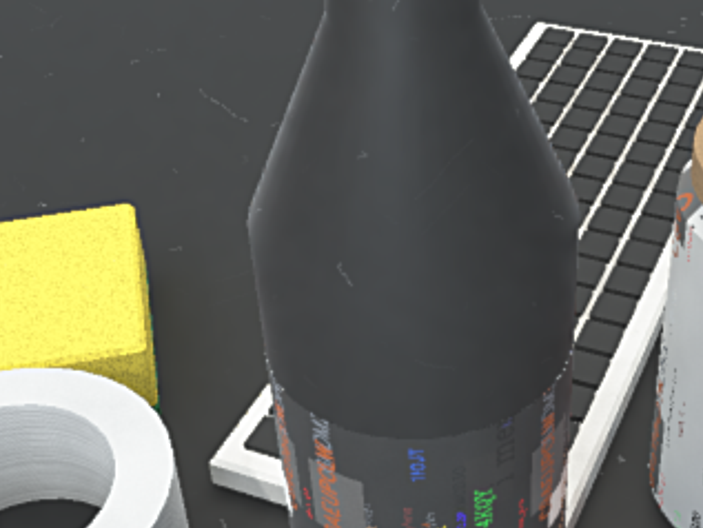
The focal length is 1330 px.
The spot at pixel (508, 455) appears at a camera distance of 308 millimetres.
The bottle near (418, 293) appears at a camera distance of 274 millimetres.
From where the picture was taken, the spot at pixel (307, 418) is about 309 millimetres away.
The range from the camera to the sponge near (67, 298) is 528 millimetres.
